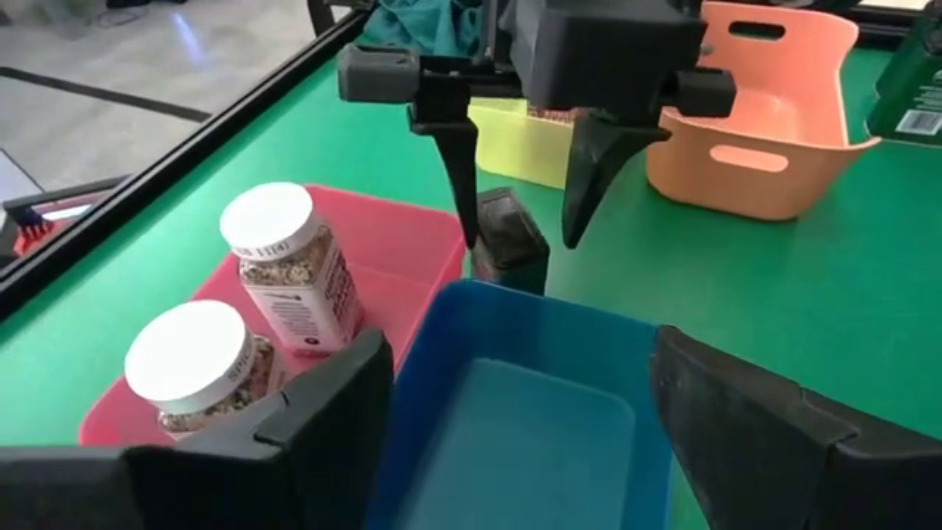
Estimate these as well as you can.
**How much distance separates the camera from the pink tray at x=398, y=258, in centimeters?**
I'd say 32.6 cm.

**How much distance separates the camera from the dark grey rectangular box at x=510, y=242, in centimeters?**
I'd say 24.9 cm.

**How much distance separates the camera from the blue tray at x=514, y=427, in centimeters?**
I'd say 26.9 cm.

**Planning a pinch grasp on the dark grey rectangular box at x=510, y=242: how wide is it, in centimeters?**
I'd estimate 3.6 cm.

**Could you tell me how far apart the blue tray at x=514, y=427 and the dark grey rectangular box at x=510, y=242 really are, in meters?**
I'd say 0.105 m.

